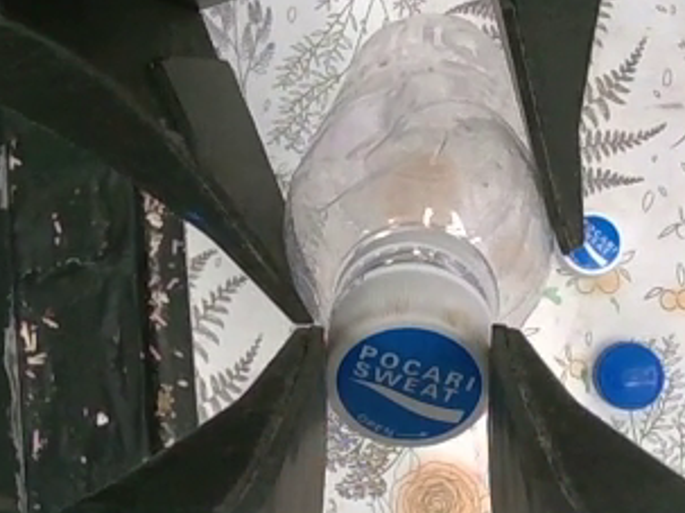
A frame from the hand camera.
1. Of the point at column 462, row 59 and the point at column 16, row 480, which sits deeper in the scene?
point at column 16, row 480
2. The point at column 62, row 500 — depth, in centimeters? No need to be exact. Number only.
44
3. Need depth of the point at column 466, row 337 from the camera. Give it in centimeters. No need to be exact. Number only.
15
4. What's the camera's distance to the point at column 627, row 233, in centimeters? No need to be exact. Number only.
40
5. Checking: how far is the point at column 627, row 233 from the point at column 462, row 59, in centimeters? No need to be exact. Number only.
21
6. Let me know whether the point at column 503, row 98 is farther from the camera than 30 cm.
No.
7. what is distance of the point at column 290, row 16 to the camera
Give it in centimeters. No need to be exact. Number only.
44
